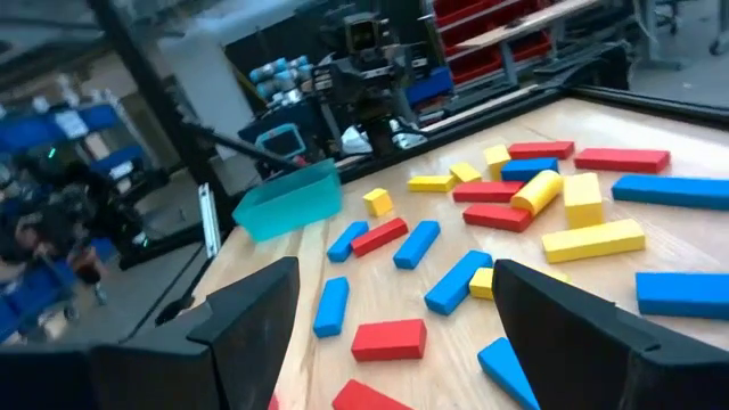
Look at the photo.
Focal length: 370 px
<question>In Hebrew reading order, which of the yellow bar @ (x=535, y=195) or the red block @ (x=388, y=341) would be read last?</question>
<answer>The red block</answer>
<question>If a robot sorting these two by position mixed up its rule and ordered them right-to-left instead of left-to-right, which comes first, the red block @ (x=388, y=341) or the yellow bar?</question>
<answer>The yellow bar</answer>
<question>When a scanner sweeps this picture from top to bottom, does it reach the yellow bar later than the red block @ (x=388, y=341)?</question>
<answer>No</answer>
